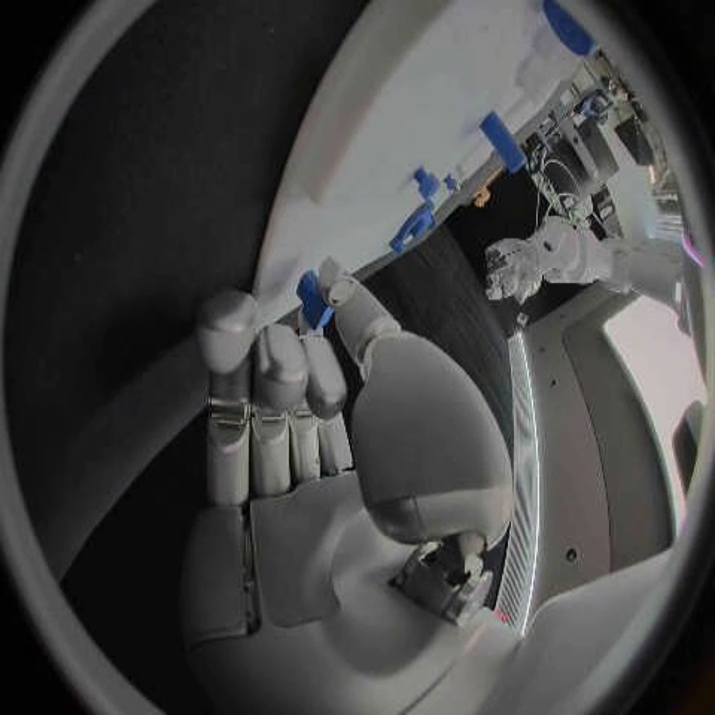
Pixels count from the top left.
Q1. How much distance separates the camera from the surface at (444, 154), in m?
A1. 0.11

Q2. Relative to the camera, is the surface at (292, 178) farther off than the surface at (526, 393)? Write 1 for yes and 0 for no.
A2. 0

Q3. What is the distance between the camera and the surface at (413, 154), in m?
A3. 0.08

Q4. If I'm looking through this camera, how far away is the surface at (458, 237), in m?
A4. 2.42

Q5. Now find how far the surface at (458, 237) is from the surface at (444, 154). In m, please.
A5. 2.99

Q6. Straight-line distance, the surface at (413, 154) to the surface at (292, 178), in m?
A6. 0.06

Q7. Could you estimate how far the surface at (529, 329) is from the camera, in m?
A7. 2.30

